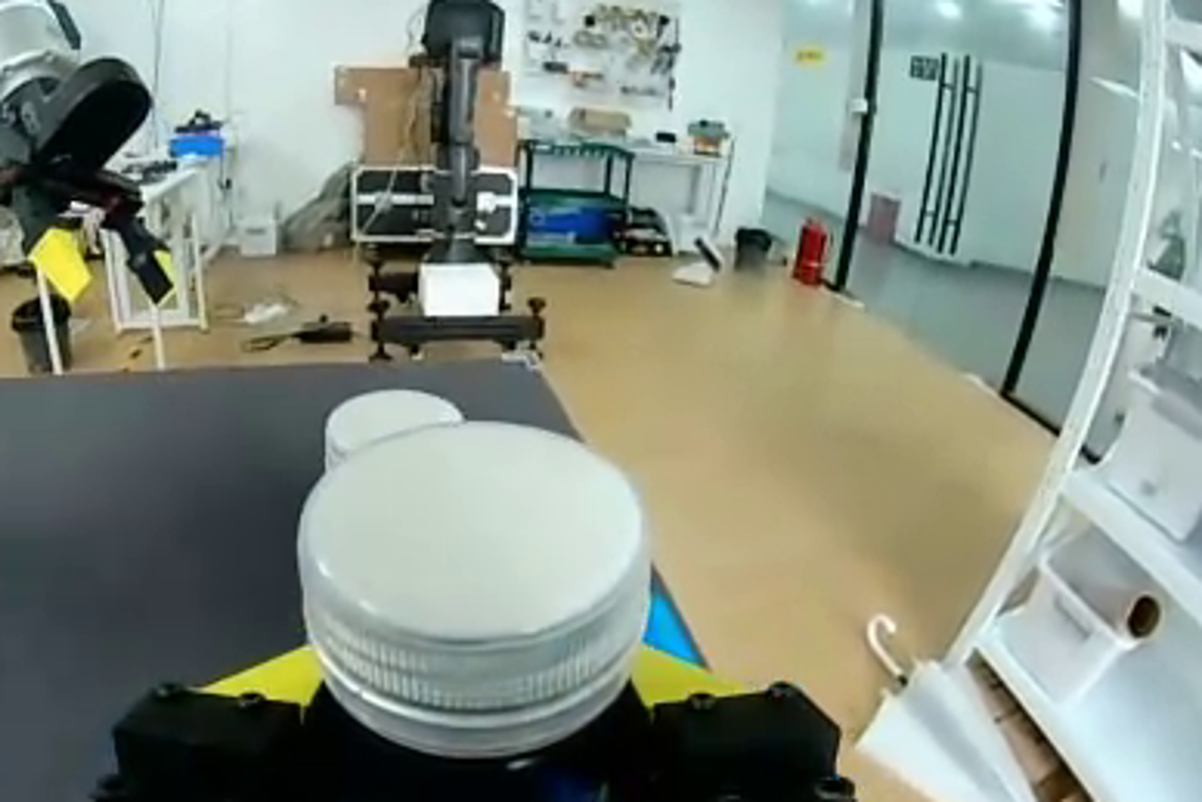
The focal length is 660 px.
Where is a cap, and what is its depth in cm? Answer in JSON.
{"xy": [475, 552], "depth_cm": 7.4}
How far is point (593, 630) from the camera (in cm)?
7.1
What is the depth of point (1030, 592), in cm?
105.4
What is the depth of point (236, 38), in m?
3.408
